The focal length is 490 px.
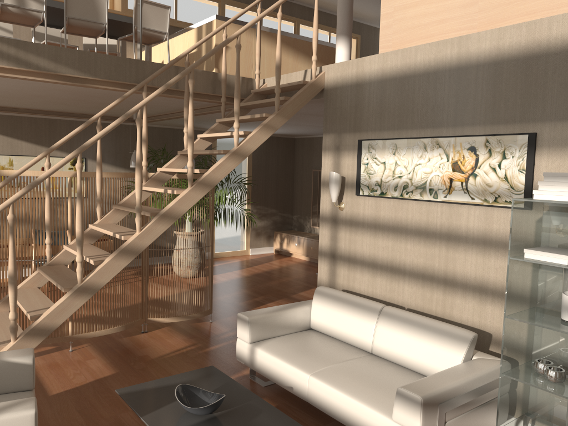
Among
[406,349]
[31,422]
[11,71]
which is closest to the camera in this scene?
[31,422]

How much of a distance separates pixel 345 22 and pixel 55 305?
477cm

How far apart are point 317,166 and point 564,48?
6872mm

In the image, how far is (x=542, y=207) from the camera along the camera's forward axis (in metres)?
2.80

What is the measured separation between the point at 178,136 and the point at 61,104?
243 cm

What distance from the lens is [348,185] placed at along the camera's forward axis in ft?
14.5

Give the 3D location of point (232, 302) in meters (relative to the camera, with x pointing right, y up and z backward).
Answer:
(-0.66, -1.14, -6.32)

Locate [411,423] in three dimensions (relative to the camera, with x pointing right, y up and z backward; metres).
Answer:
(0.66, -1.10, -2.56)

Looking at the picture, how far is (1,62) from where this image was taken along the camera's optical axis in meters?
3.94

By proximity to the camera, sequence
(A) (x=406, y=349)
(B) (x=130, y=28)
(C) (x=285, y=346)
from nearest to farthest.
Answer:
(A) (x=406, y=349) < (C) (x=285, y=346) < (B) (x=130, y=28)

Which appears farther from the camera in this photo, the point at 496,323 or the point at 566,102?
the point at 496,323

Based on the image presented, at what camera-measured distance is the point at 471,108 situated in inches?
136

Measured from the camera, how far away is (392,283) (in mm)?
4057

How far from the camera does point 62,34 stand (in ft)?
20.8

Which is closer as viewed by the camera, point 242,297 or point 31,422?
point 31,422

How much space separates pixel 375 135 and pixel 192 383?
2429 mm

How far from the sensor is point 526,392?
2.88 metres

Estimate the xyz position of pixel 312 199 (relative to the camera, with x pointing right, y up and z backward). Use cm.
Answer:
(56, 26, -987)

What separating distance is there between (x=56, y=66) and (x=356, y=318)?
3254 millimetres

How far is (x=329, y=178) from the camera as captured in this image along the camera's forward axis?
442 centimetres

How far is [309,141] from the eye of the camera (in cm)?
991

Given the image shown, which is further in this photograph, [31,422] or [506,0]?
[506,0]

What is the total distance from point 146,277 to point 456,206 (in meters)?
3.11
